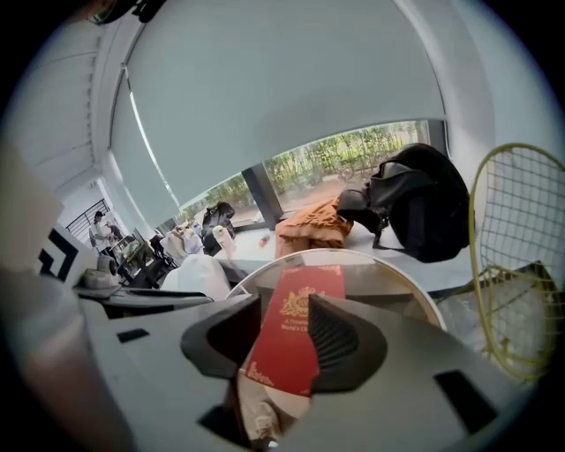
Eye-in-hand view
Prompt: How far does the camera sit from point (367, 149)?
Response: Point (367, 149) sits about 0.522 m away.

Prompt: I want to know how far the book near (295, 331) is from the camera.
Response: 0.214 m or so.

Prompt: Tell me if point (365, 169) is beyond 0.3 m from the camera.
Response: Yes.

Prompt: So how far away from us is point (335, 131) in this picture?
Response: It's roughly 0.385 m from the lens.

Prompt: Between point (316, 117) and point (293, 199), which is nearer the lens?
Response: Point (316, 117) is closer to the camera.

